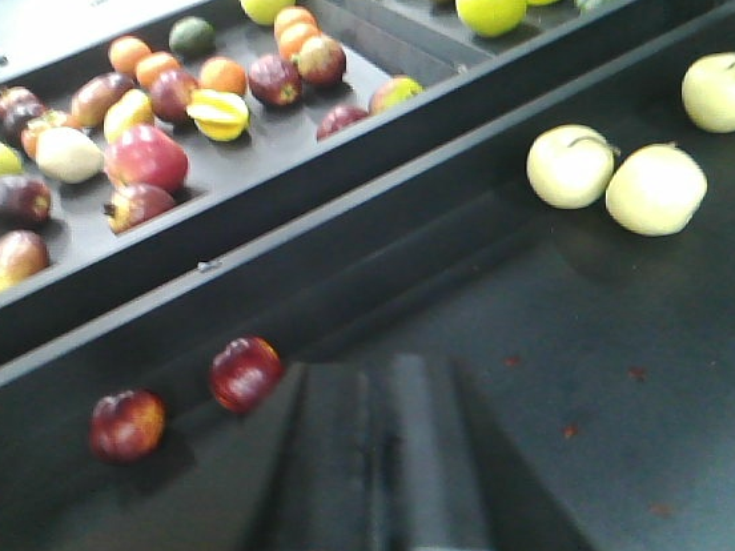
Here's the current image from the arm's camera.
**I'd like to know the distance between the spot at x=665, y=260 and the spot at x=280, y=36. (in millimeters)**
712 millimeters.

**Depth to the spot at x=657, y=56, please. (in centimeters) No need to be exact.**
72 centimeters.

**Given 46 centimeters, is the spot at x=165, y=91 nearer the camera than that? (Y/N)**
N.

